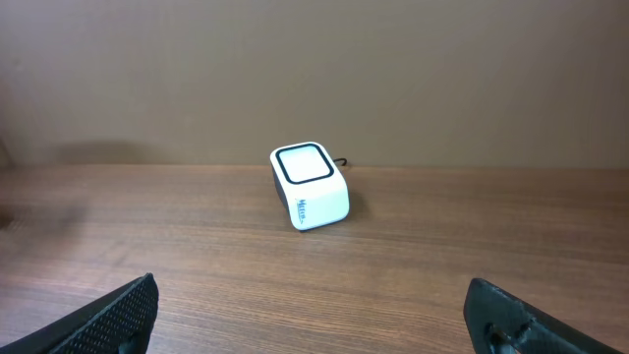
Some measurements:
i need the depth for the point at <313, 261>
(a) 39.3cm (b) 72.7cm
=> (a) 39.3cm
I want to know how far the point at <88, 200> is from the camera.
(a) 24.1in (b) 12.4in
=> (a) 24.1in
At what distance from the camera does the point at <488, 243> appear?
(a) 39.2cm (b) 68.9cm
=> (a) 39.2cm
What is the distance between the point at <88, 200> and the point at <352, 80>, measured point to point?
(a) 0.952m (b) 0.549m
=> (b) 0.549m
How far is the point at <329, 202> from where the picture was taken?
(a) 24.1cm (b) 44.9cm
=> (b) 44.9cm
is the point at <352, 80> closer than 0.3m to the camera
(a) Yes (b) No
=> (b) No
